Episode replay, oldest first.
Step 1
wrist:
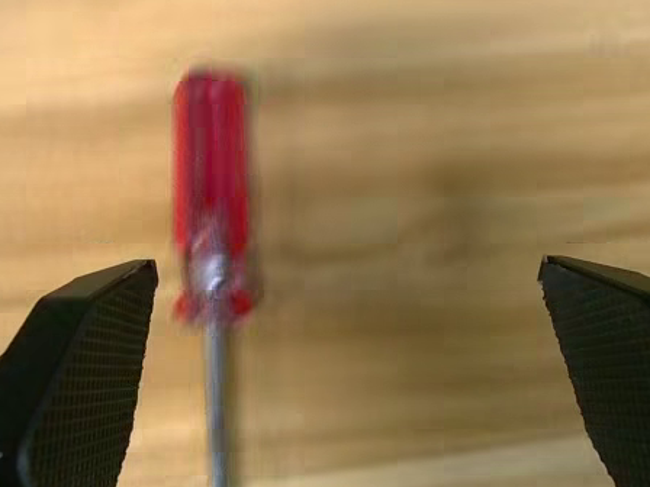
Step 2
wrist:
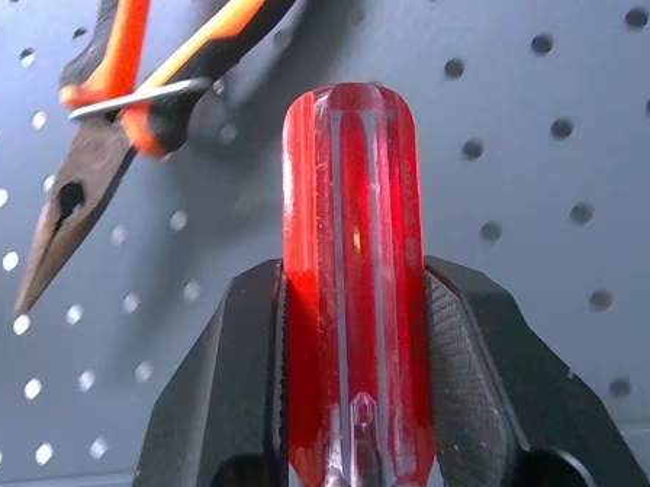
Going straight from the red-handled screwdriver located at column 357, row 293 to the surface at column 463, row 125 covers 4.1 in.
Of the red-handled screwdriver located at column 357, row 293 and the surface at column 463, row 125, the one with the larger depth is the surface at column 463, row 125.
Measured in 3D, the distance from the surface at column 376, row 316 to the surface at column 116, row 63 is 5.0 in.
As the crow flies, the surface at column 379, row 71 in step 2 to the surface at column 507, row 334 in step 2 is 4.9 in.
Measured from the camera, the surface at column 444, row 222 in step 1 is 7.8 in away.
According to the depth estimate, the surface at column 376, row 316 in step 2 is 3.4 in from the camera.
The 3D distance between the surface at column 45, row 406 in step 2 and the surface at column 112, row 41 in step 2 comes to 5.2 in.
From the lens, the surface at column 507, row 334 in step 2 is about 2.9 in away.
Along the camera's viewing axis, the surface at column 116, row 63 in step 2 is 6.6 in out.
